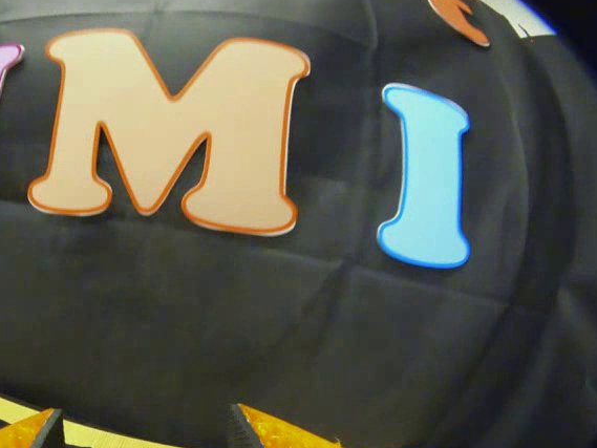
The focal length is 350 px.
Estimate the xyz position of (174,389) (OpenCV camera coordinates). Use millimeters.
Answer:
(-144, 237, 372)

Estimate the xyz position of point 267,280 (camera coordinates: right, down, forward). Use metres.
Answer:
(-0.037, 0.075, 0.410)

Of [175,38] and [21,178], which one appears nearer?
[21,178]

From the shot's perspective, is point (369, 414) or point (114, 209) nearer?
point (114, 209)

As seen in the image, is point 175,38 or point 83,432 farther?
point 175,38

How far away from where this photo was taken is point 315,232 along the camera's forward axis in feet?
1.414

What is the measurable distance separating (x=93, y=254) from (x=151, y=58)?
0.304m

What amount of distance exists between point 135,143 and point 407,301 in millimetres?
414

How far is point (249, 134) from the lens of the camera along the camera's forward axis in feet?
1.349

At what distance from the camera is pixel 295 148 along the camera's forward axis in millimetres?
432

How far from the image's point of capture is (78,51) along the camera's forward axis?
14.05 inches

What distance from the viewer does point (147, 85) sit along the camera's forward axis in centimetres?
37.8

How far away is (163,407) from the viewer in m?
0.366

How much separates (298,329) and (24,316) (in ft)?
1.188

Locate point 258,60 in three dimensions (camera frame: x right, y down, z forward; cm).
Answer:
(-2.5, -24.8, 42.5)

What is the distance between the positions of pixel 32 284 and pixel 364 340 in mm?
447

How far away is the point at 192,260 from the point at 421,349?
0.355 metres

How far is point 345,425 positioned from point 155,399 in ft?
0.915

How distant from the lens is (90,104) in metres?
0.358

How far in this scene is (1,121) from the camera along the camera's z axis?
1.102ft

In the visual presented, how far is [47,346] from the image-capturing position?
1.090ft
